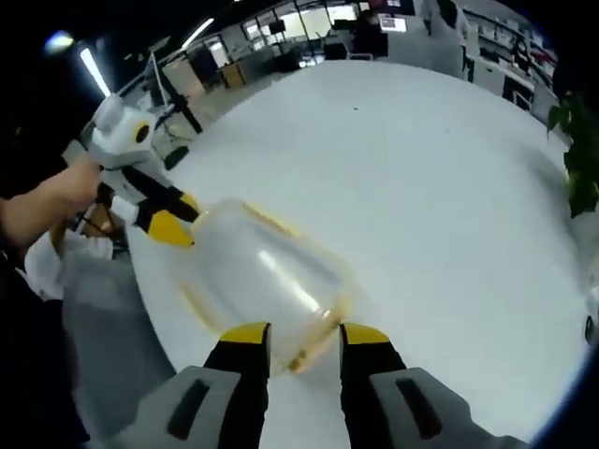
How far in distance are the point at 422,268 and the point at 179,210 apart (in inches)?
11.65

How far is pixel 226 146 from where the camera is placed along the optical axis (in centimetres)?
44.8

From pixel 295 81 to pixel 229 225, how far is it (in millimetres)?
687

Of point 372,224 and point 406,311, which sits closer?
point 406,311

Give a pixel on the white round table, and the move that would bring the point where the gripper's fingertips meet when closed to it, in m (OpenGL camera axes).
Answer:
[422,178], offset (0.165, 0.134, -0.119)

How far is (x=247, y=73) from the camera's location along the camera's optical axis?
339.9cm

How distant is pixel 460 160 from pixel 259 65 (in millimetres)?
5023

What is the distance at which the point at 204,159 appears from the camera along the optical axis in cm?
44.8

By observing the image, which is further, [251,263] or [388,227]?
[251,263]

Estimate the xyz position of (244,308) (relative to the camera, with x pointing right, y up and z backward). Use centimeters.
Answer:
(-7.0, -9.2, -22.0)

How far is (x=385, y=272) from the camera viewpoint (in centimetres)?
20.0

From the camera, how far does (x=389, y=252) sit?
21.0cm

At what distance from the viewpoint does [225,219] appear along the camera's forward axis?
1.000 ft

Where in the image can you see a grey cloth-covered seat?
(103,337)

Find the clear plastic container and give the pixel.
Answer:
(266, 275)

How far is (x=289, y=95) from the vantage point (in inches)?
21.21

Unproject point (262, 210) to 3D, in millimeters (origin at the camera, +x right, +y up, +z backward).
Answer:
(-60, 33, -293)

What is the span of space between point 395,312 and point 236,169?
365 mm

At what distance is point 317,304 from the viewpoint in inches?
7.98

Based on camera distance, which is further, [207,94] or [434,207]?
[207,94]
